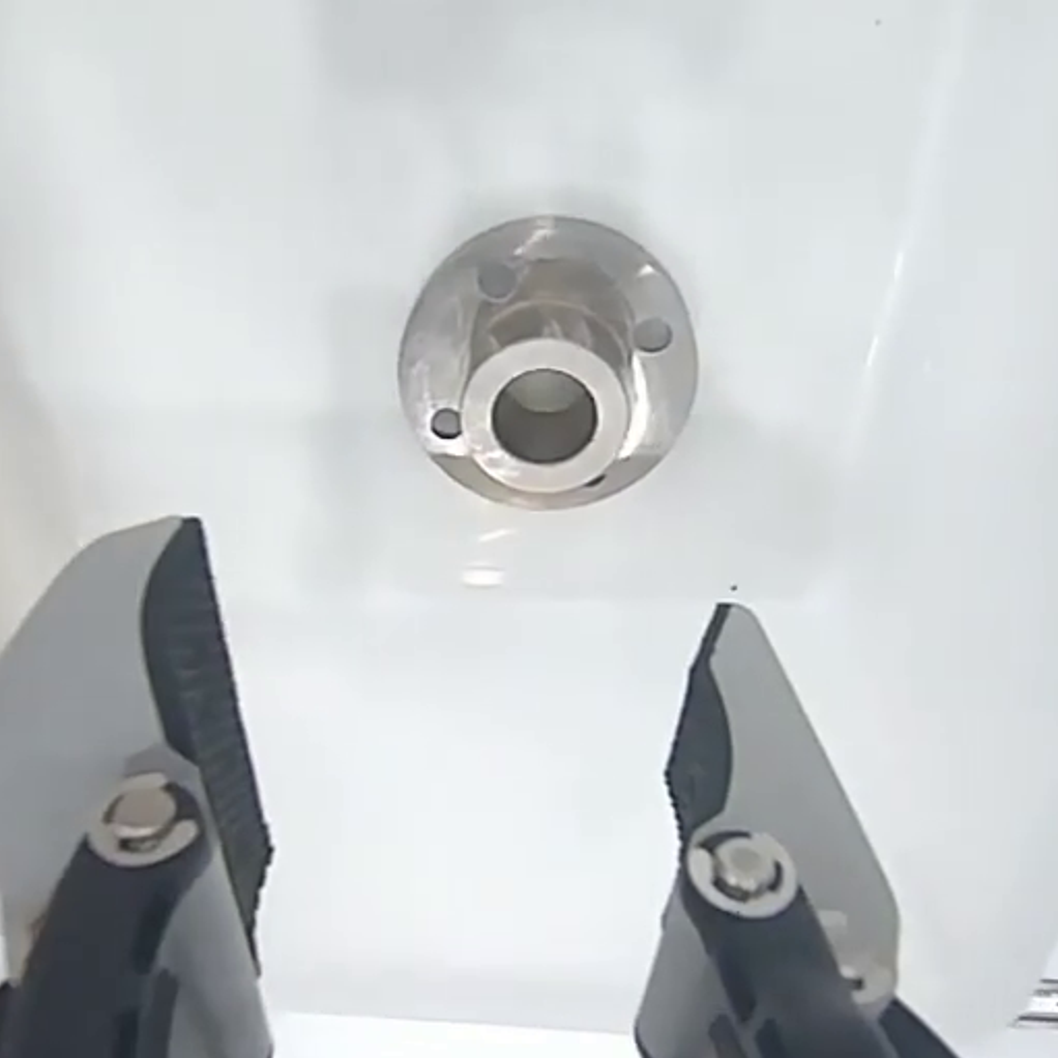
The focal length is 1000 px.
| true width of the metal flanged bushing at (549, 365) (inches) | 2.2 |
| distance camera to the metal flanged bushing at (549, 365) (inches) | 6.6 |
